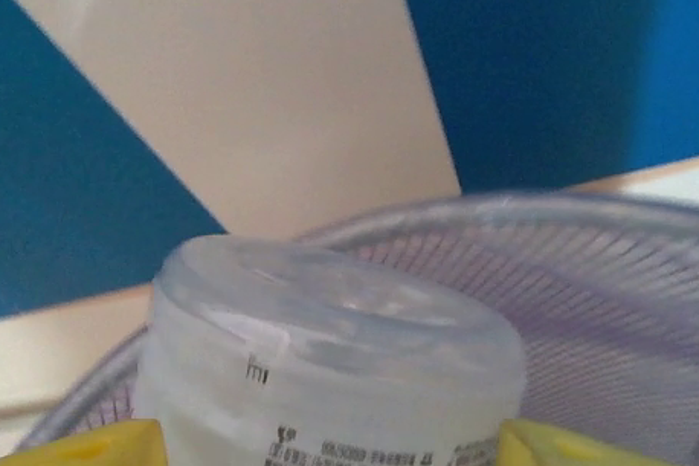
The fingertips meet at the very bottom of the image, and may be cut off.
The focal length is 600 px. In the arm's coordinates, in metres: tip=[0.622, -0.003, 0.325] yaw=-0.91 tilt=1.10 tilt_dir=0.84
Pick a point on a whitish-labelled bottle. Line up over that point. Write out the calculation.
Whitish-labelled bottle: pixel (330, 391)
Where the gripper would land: (330, 450)
Gap right in the image ≈ 0.004 m
Gap up in the image ≈ 0.006 m
Image right, in the arm's axes = (cos(yaw), sin(yaw)) = (cos(-0.91), sin(-0.91)) = (0.614, -0.790)
Image up, in the arm's axes = (-sin(yaw), cos(yaw)) = (0.790, 0.614)
Move = gap right × image right + gap up × image up = 0.004 × (0.614, -0.790) + 0.006 × (0.790, 0.614) = (0.007, 0.001) m
Goal = tip + move = (0.622, -0.003) + (0.007, 0.001) = (0.629, -0.002) m
Length of the move = √(0.007² + 0.001²) = 0.007 m
Lined up before the move (within 0.02 m)? 0.007 < 0.02, so yes
